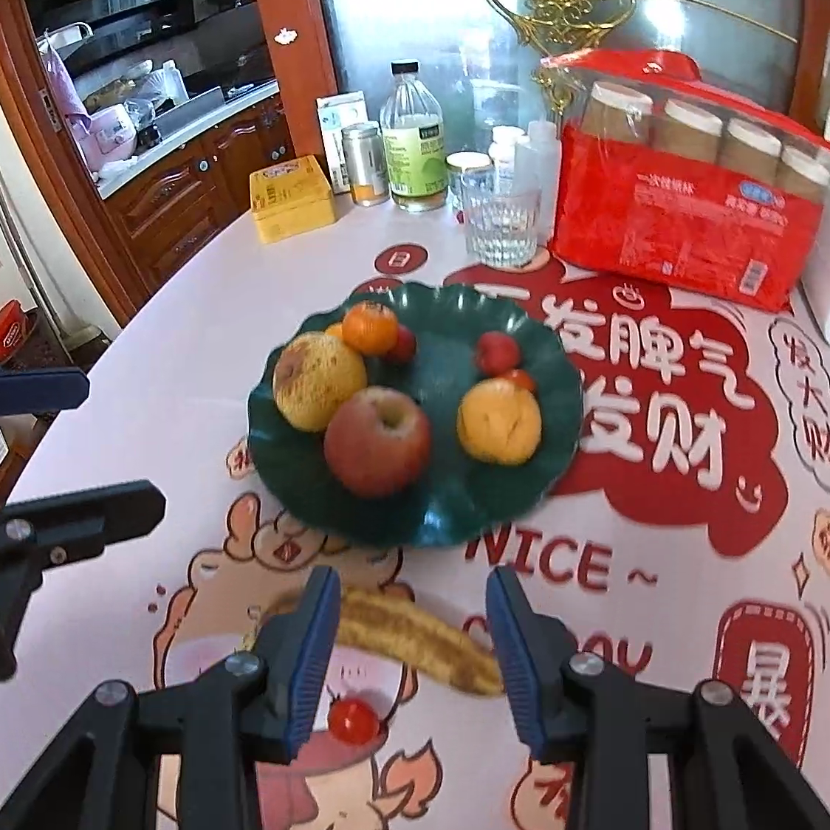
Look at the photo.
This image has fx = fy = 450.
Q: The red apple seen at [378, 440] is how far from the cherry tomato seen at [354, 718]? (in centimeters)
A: 15.4 cm
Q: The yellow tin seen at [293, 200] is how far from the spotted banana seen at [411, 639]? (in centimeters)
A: 50.2 cm
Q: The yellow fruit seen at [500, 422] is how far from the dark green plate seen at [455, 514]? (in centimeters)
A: 6.2 cm
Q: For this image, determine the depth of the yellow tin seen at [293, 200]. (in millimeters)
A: 472 mm
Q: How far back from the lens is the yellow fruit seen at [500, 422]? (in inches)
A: 10.3 in
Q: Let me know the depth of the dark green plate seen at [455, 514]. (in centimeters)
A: 27.2 cm
